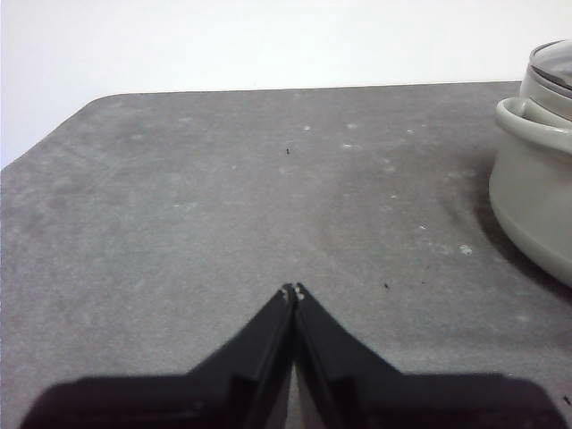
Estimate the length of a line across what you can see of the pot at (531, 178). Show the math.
True size ≈ 15.2 cm
Edge pixels: (530, 57), (530, 258)
Size in the image = 258 − 57 = 201 px
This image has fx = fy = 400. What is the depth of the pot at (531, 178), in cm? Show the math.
Distance = focal length × true size / size in the image = 400 × 15.2 / 201 = 30.2 cm
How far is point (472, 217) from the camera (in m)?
0.391
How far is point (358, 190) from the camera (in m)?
0.437
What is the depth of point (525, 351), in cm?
26.1
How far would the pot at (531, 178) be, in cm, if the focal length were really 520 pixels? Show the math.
Distance = focal length × true size / size in the image = 520 × 15.2 / 201 = 39.3 cm
